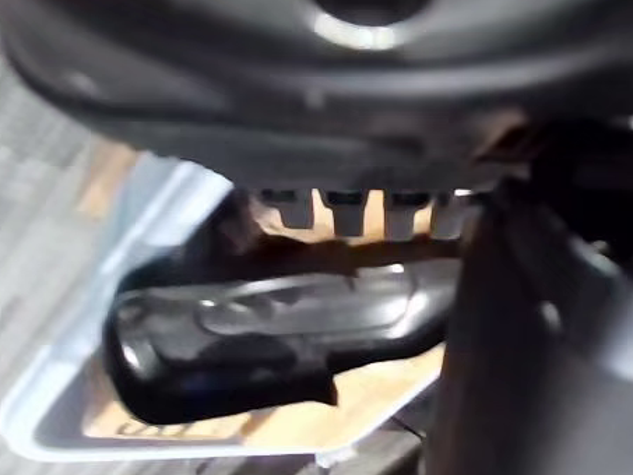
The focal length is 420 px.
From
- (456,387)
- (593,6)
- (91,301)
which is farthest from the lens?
(91,301)

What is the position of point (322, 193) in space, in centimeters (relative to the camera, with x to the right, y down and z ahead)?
(0.2, -1.1, 10.5)

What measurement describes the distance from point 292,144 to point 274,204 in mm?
48

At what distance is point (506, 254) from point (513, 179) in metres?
0.012

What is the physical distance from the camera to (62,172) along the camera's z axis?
33.44 inches

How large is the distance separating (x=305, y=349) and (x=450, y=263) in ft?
0.395

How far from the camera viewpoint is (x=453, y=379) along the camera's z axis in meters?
0.065

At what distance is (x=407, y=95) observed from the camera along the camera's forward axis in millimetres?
51

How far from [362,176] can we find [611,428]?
0.053 meters

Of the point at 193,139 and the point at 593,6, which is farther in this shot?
the point at 193,139

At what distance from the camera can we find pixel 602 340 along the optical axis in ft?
0.138

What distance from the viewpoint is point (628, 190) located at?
0.049m

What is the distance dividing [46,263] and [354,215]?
41.78 inches

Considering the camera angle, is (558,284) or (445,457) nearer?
(558,284)

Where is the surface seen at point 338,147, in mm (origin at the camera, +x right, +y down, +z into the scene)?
(4, -13, 64)

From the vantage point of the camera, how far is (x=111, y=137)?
0.218ft

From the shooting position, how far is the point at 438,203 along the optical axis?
0.316 feet

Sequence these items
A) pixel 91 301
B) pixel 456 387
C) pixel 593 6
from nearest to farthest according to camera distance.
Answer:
pixel 593 6
pixel 456 387
pixel 91 301

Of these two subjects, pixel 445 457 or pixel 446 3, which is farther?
pixel 445 457

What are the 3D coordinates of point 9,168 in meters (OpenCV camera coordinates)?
(-0.529, -0.118, 0.820)

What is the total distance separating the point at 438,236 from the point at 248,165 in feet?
0.197

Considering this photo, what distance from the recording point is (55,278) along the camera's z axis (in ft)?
3.403

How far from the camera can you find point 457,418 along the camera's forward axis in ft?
0.207
